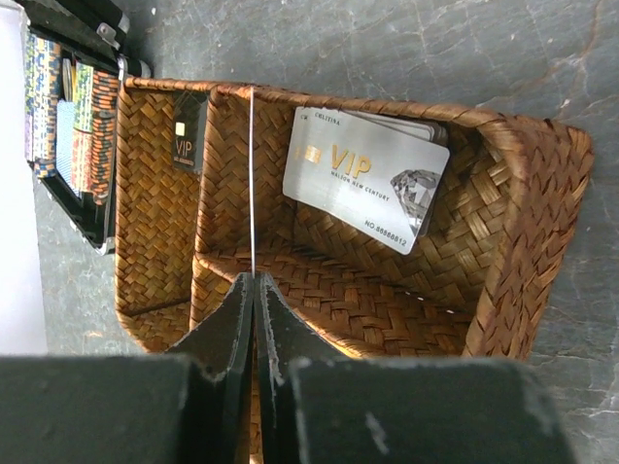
Prompt: Starting above the white VIP card at pixel x=364, y=169, does the gripper need to move left in the image to reach the dark VIP card at pixel x=189, y=101?
Response: yes

Prompt: In which direction, leftward or rightward from the camera, would a sideways sweep of the dark VIP card at pixel x=189, y=101 bring it into contact with the white VIP card at pixel x=364, y=169?
Response: rightward

